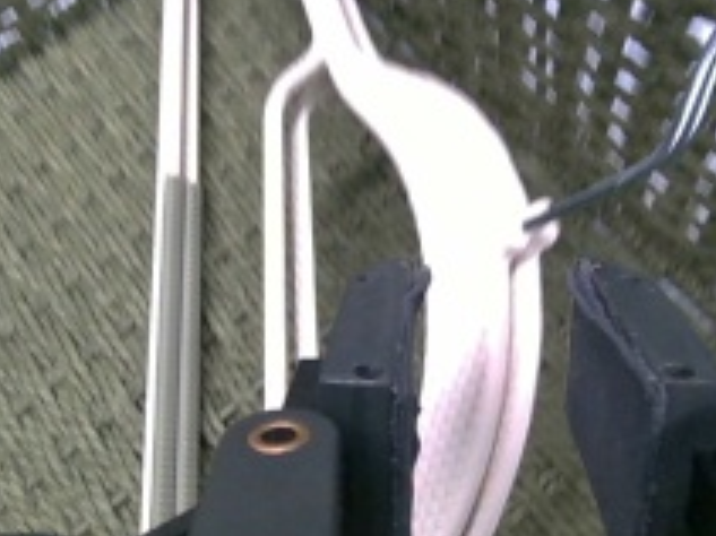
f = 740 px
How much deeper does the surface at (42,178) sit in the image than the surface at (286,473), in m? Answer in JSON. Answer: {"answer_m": 0.210}
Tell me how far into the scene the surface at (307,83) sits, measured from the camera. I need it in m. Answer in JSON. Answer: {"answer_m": 0.261}
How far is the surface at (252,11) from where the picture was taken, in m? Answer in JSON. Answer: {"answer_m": 0.287}
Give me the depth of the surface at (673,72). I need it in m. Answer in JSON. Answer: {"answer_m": 0.148}
